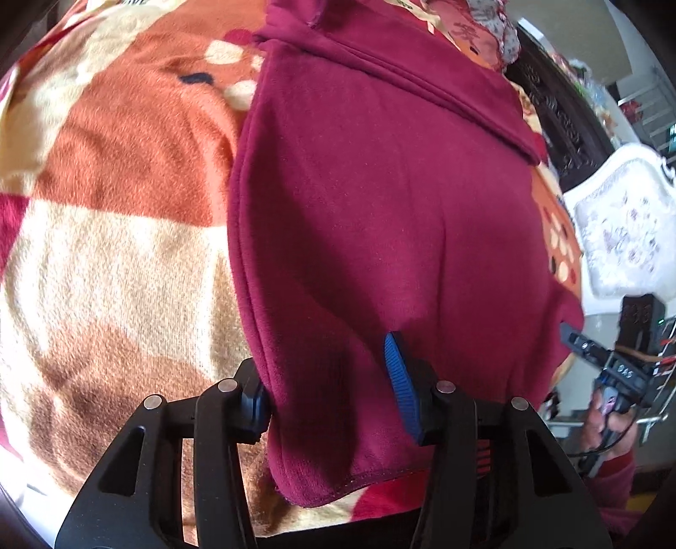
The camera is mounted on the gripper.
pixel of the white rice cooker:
not in view
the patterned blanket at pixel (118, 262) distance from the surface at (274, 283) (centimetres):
7.9
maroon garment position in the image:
(380, 203)
